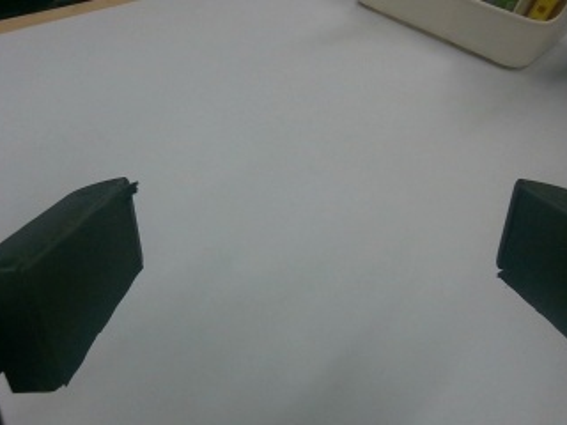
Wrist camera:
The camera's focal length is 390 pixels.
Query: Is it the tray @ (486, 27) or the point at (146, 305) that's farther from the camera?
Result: the tray @ (486, 27)
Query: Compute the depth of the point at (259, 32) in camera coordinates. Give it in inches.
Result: roughly 15.5in
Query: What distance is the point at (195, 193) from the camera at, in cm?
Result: roughly 23.9cm
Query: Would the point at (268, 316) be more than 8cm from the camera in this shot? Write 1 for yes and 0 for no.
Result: 1
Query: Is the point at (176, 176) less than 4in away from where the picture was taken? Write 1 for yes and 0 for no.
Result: 0
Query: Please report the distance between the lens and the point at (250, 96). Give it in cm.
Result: roughly 31.5cm
